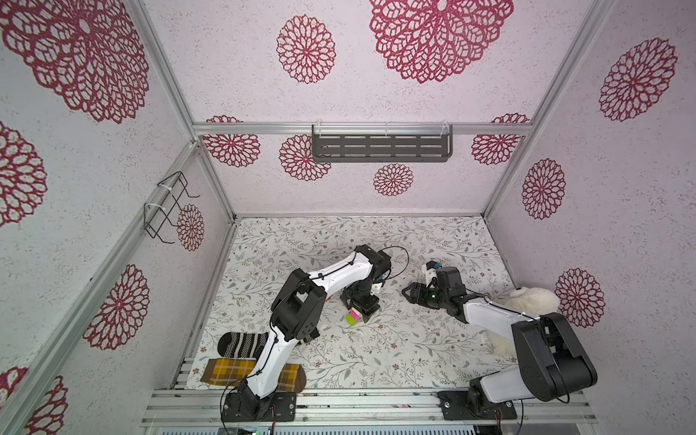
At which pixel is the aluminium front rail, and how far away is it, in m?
(196, 408), 0.768 m
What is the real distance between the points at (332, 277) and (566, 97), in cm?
92.1
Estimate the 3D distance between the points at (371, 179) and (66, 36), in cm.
91.7
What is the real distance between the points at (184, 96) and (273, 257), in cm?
62.3
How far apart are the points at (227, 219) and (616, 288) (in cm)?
138.6
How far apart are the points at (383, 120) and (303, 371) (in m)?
0.867
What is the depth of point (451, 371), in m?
0.822
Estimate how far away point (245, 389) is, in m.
0.651
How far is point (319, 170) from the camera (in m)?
1.106
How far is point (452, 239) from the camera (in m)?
1.155
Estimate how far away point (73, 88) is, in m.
0.552
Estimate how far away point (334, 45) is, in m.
0.774
